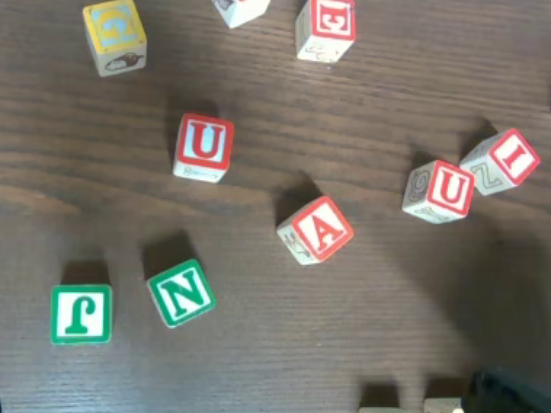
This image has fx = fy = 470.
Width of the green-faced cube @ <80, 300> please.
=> About 3.0 cm.
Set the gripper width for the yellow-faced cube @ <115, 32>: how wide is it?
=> About 3.1 cm.
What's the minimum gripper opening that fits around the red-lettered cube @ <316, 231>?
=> About 3.8 cm.
